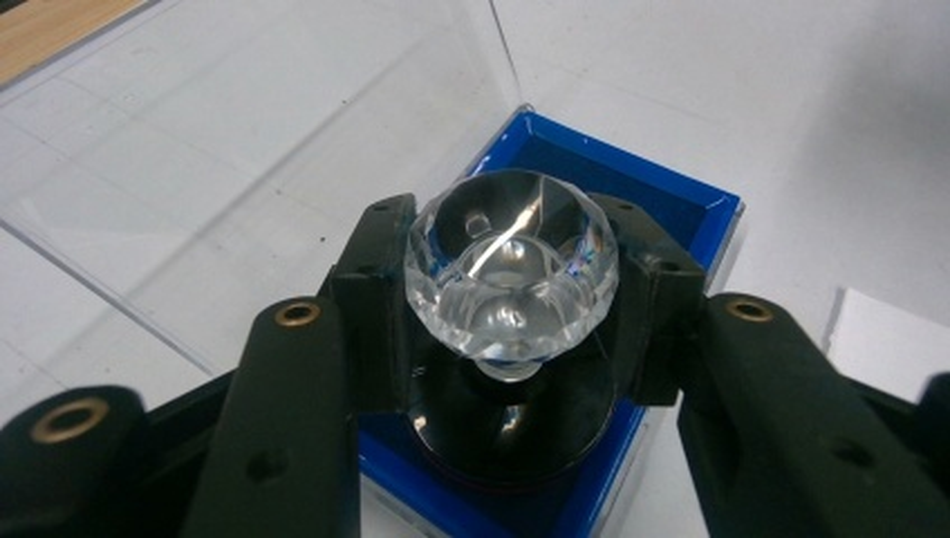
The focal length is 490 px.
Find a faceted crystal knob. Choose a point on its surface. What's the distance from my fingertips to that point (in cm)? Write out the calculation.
Where the fingertips would meet: pixel (497, 248), depth ≈ 10.8 cm
Faceted crystal knob: pixel (511, 276), depth ≈ 8.4 cm
Ahead = object depth - fingertip depth = 8.4 - 10.8 = -2.4 cm
Right of the fingertips ≈ 0.2 cm
Down from the fingertips ≈ 0.6 cm
Straight-line distance = √(ahead² + right² + down²) = √((-2.4)² + 0.2² + 0.6²) = 2.5 cm
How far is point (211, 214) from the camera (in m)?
0.18
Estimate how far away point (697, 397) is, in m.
0.08
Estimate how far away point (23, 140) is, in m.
0.20
